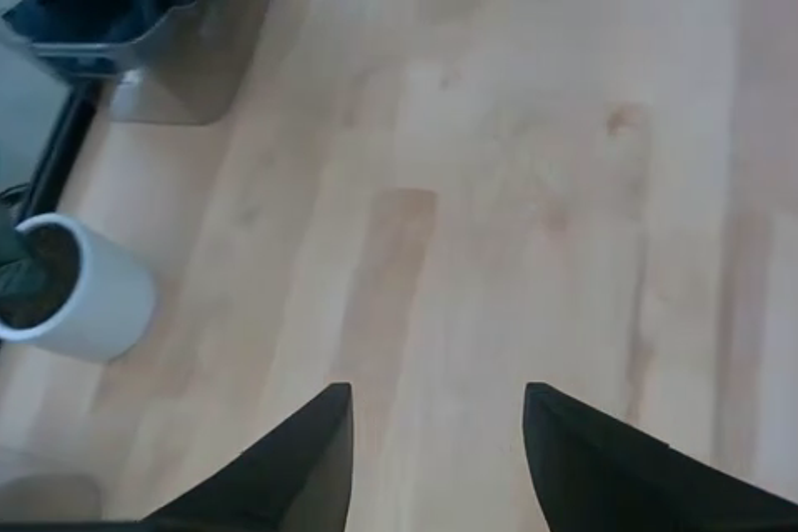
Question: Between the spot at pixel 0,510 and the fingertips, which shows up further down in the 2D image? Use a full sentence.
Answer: The spot at pixel 0,510 is further down in the 2D image.

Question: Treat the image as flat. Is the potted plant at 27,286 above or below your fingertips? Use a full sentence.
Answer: The potted plant at 27,286 appears above the fingertips in the image.

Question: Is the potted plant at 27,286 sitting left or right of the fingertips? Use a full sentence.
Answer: With respect to the fingers, the potted plant at 27,286 is located on the left.

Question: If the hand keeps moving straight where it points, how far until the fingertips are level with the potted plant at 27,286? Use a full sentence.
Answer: For the fingertips to be even with the potted plant at 27,286, the arm must advance 0.242 m.

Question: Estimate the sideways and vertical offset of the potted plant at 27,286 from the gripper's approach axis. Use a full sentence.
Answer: Aligning the claw with the potted plant at 27,286 in the tool frame takes 0.246 m to the left and 0.053 m down.

